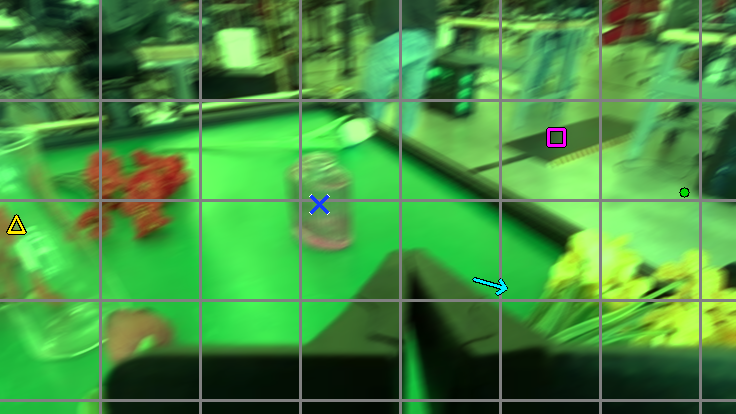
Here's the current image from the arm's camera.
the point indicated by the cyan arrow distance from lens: 12.4 inches
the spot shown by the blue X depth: 13.4 inches
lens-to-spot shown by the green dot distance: 92.1 inches
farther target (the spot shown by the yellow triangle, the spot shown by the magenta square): the spot shown by the magenta square
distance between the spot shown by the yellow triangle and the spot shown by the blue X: 8.0 inches
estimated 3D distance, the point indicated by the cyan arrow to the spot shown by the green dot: 109.4 inches
